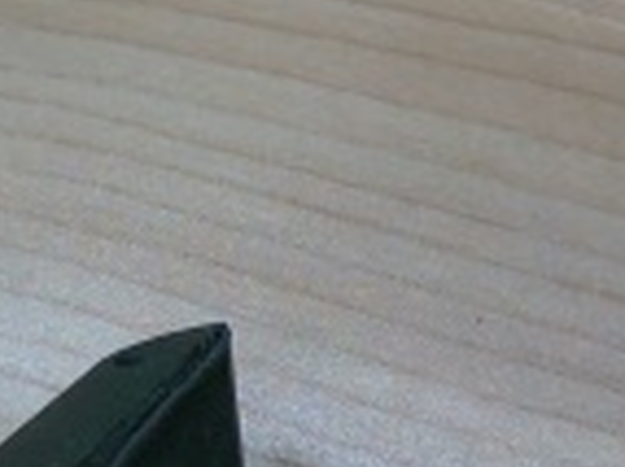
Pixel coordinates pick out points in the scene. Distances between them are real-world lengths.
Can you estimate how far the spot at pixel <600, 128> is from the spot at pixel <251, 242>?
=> Approximately 4.7 centimeters.
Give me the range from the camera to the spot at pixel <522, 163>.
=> Approximately 12.1 centimeters.
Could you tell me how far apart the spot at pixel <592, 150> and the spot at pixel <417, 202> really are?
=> Approximately 2.4 centimeters.
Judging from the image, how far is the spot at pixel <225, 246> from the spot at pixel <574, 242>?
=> Approximately 4.3 centimeters.
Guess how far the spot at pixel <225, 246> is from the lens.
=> Approximately 12.4 centimeters.
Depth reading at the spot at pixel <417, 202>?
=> Approximately 12.1 centimeters.
